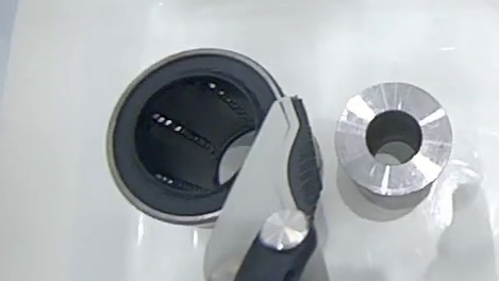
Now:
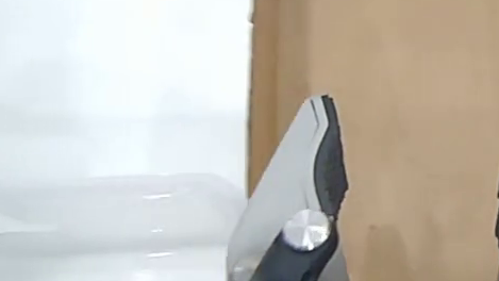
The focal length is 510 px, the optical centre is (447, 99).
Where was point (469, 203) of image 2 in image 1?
out of view
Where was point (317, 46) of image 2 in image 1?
out of view
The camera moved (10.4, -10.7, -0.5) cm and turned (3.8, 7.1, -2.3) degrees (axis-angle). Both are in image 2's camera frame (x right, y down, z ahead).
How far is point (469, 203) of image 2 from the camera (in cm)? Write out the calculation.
Same point in image 1: out of view, so can't triangulate
Depth by eye ~ 27.8 cm
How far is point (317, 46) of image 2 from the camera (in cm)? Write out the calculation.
Same point in image 1: out of view, so can't triangulate
Depth by eye ~ 29.3 cm
